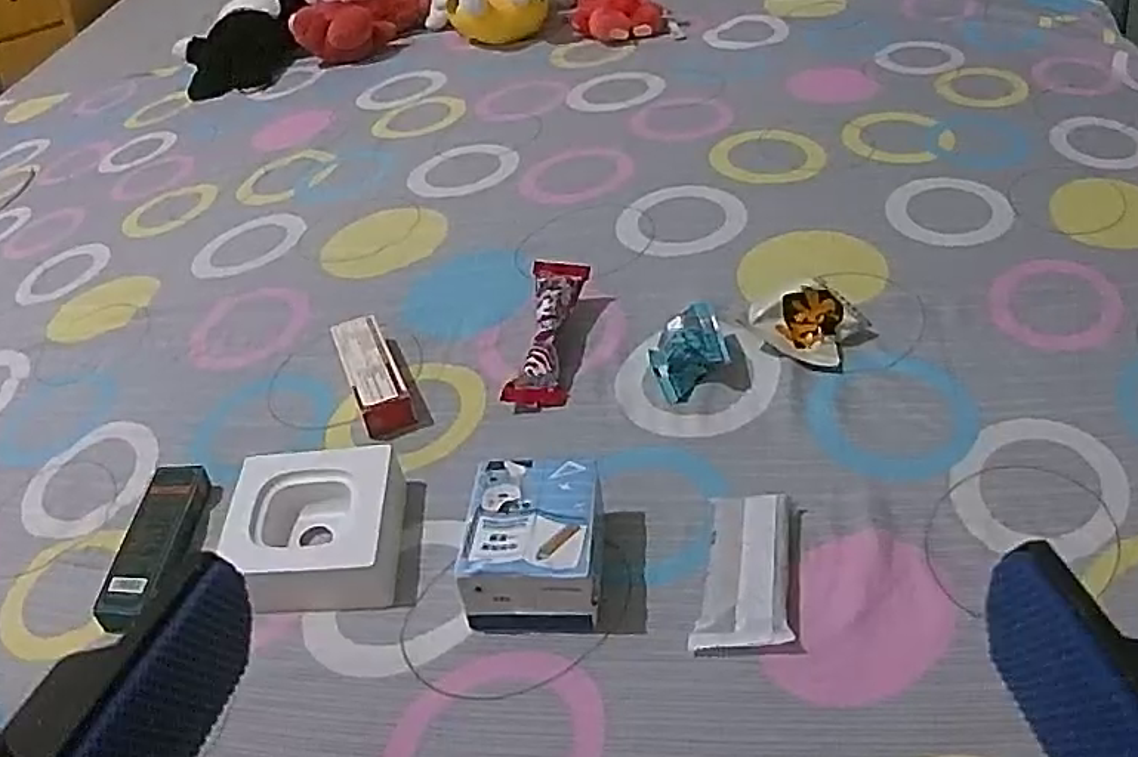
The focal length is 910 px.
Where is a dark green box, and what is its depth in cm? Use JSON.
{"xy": [154, 547], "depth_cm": 45.6}
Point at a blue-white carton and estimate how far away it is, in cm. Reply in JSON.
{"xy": [532, 543], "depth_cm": 41.3}
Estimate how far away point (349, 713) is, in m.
0.387
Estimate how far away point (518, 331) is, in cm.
62.6
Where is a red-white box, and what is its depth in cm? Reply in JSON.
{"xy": [376, 374], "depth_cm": 56.7}
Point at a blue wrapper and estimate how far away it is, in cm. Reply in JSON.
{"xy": [691, 352], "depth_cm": 55.3}
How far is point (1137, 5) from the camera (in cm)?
121.6
